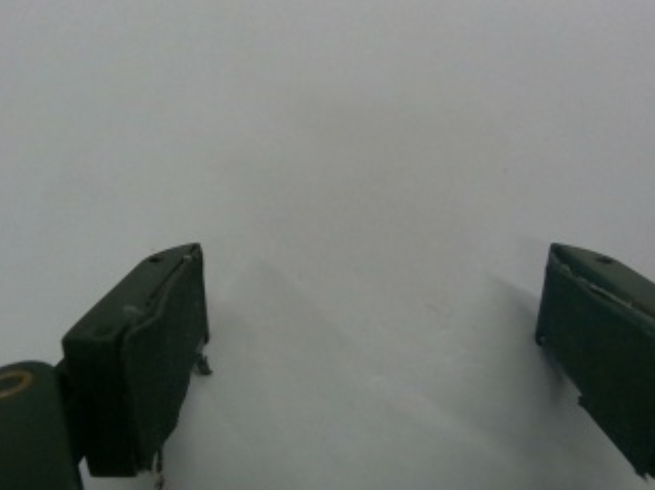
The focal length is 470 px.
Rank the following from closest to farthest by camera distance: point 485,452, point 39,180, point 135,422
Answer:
point 135,422 < point 485,452 < point 39,180

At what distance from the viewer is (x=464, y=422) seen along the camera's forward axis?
4.03 inches

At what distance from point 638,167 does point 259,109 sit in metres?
0.114

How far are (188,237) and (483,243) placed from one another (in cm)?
7.8

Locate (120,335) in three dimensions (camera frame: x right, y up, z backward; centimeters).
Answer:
(-2.7, -1.2, -6.1)

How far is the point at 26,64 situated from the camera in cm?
15.2

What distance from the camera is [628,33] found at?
16.4 centimetres

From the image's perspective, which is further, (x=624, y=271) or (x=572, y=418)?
(x=572, y=418)

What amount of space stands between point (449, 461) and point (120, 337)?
7.4cm

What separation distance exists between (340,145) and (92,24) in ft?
0.332

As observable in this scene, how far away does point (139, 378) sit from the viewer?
2.50 inches

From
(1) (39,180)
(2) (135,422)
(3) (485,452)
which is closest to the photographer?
(2) (135,422)

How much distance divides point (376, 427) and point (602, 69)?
0.454 feet

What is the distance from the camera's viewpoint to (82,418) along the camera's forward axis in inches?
2.43

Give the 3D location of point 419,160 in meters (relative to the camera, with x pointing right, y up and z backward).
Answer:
(0.027, 0.024, -0.134)

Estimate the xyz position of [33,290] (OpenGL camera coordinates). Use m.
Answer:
(-0.073, -0.011, -0.116)

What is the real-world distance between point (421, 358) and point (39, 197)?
0.362ft

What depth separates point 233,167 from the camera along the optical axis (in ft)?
0.436

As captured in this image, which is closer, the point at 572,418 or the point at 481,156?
the point at 572,418

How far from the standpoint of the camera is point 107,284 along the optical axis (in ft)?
0.382

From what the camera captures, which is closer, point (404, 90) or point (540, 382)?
point (540, 382)

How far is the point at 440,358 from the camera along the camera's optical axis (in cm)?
10.9

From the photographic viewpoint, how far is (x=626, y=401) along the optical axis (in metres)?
0.070
